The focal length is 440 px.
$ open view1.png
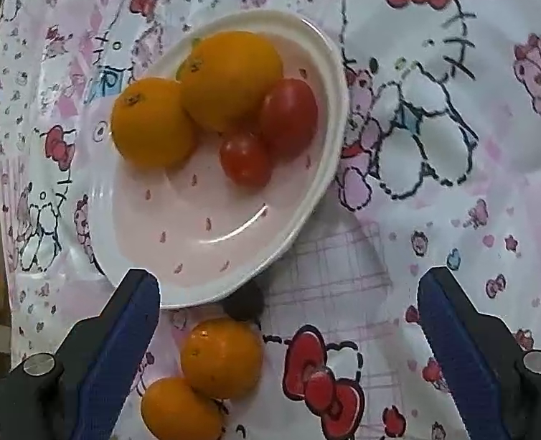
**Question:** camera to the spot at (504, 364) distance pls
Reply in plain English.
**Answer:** I'd estimate 0.07 metres.

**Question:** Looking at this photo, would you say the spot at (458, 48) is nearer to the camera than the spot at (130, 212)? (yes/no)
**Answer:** Yes.

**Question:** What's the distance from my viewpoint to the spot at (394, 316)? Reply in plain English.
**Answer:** 0.18 metres from the camera.

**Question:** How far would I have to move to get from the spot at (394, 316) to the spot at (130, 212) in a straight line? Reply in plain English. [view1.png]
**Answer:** Best guess: 0.20 metres.

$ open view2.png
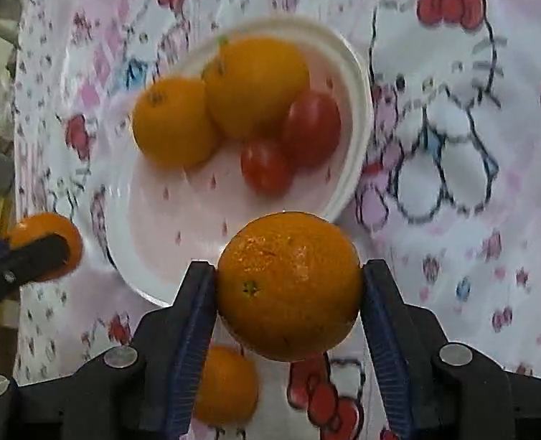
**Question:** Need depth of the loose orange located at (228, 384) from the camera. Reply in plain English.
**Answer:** Its depth is about 0.21 metres.

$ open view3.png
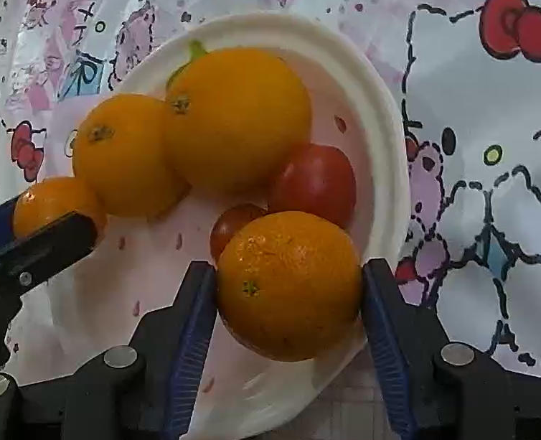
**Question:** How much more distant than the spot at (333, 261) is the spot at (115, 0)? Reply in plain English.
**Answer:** The spot at (115, 0) is 0.17 metres farther back.

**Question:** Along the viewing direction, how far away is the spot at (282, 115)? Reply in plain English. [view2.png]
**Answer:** The camera is 0.24 metres from the spot at (282, 115).

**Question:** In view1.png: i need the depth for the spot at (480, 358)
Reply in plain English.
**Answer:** The spot at (480, 358) sits about 0.08 metres away.

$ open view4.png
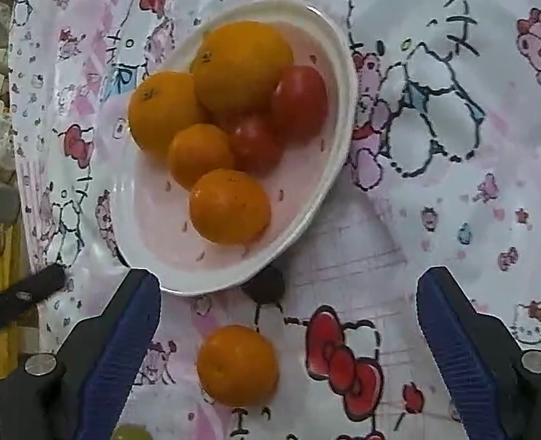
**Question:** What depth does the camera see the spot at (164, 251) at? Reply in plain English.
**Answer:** The depth is 0.28 metres.

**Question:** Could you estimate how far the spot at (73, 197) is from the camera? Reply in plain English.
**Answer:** Its depth is about 0.37 metres.

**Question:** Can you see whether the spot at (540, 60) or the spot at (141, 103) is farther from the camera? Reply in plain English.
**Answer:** The spot at (141, 103) is farther.

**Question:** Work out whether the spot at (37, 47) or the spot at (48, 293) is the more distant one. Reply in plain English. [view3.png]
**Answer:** The spot at (37, 47) is more distant.

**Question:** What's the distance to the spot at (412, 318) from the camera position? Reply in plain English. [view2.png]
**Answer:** Approximately 0.09 metres.

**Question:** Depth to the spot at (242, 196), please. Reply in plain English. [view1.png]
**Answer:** Somewhere near 0.26 metres.

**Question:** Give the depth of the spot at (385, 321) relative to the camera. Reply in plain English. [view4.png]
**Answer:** Approximately 0.19 metres.

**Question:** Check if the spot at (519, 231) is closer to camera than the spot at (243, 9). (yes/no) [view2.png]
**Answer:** Yes.

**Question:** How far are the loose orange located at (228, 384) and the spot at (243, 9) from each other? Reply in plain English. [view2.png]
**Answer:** Looks like 0.25 metres.

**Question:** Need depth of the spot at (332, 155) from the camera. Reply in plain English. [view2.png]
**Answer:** About 0.23 metres from the camera.

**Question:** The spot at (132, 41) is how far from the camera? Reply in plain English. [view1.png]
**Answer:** Somewhere near 0.36 metres.

